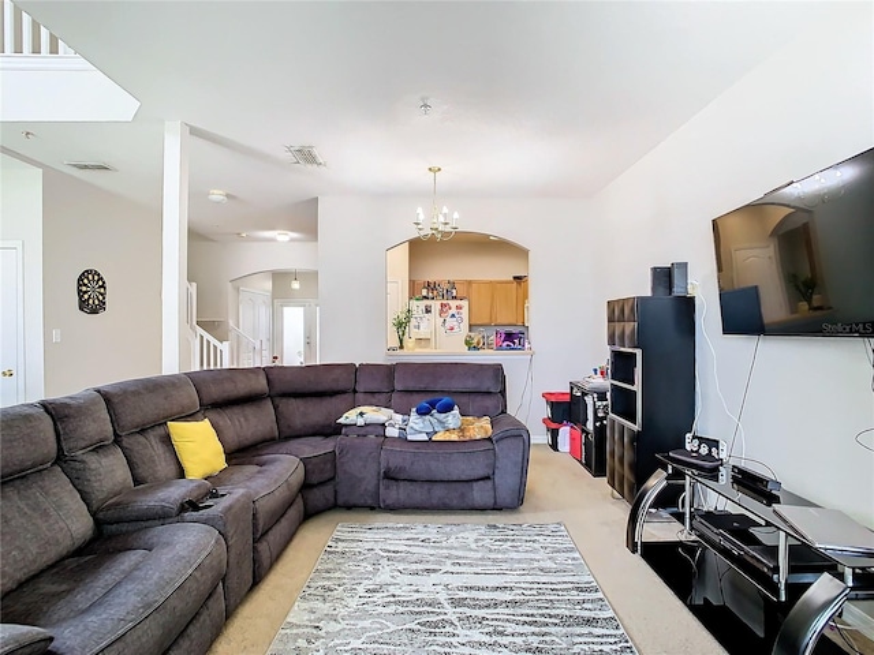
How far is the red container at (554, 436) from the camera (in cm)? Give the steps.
Edges: (544, 417), (558, 451)
Physical span: about 41.3 cm
Span in pixels = sqrt((558 - 544)^2 + (451 - 417)^2) = 37 px
Focal length: about 480 px
Distance = focal length * physical span / span in pixels = 480 * 41.3 / 37 = 535.8 cm
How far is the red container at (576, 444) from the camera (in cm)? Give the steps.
Edges: (575, 426), (575, 459)
Physical span: about 34.2 cm
Span in pixels = 459 - 426 = 33 px
Distance = focal length * physical span / span in pixels = 480 * 34.2 / 33 = 497.5 cm
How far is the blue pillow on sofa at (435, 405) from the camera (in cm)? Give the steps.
Edges: (414, 409), (456, 405)
Physical span: about 32.9 cm
Span in pixels = sqrt((456 - 414)^2 + (409 - 405)^2) = 42 px
Distance = focal length * physical span / span in pixels = 480 * 32.9 / 42 = 376.0 cm
